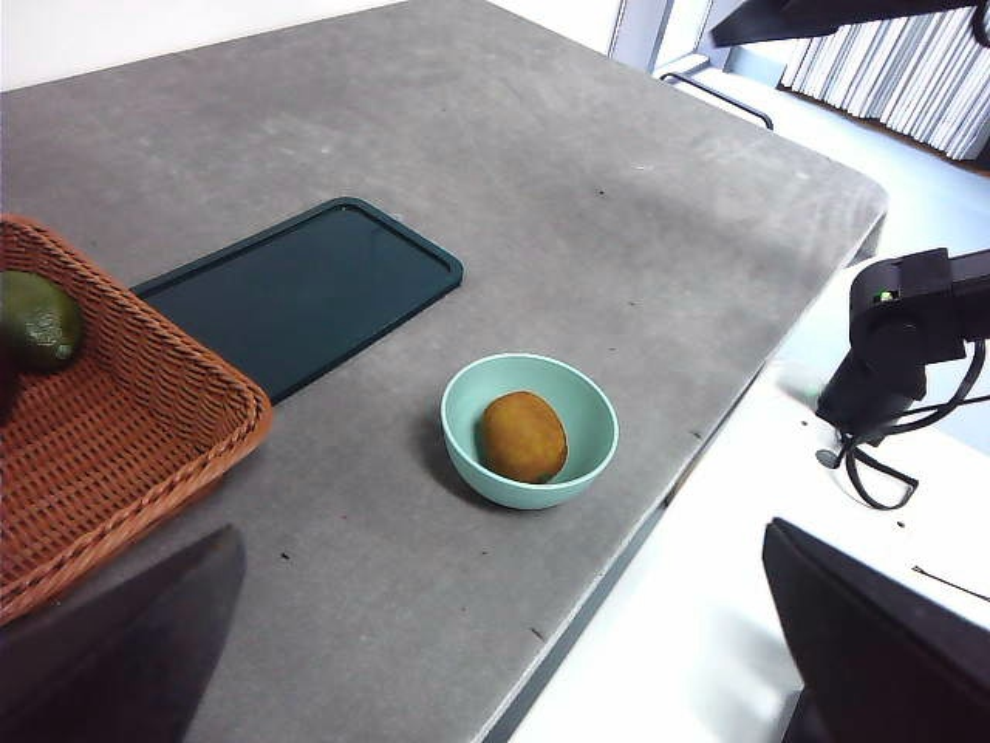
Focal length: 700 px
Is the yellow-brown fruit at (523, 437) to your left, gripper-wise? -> no
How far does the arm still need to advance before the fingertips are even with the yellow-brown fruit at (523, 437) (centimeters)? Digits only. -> 31.8
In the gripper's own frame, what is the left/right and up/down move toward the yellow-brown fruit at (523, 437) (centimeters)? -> 1.0 to the right, 13.3 down
